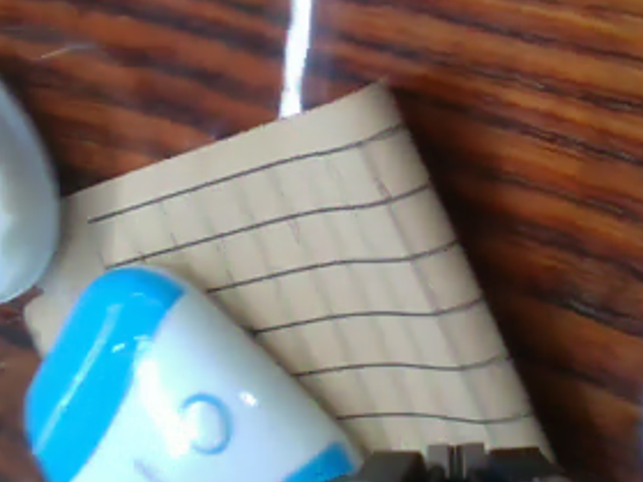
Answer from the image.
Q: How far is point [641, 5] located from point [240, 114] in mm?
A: approx 164 mm
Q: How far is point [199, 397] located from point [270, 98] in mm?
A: approx 116 mm
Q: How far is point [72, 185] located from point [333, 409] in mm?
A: approx 152 mm
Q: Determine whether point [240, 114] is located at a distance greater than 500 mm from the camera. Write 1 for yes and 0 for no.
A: 0
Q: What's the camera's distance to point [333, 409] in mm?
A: Close to 419 mm.
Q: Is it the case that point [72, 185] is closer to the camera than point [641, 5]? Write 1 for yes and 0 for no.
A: 0
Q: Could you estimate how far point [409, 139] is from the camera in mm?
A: About 349 mm.
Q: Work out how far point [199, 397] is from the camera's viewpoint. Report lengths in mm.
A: It's roughly 407 mm from the lens.
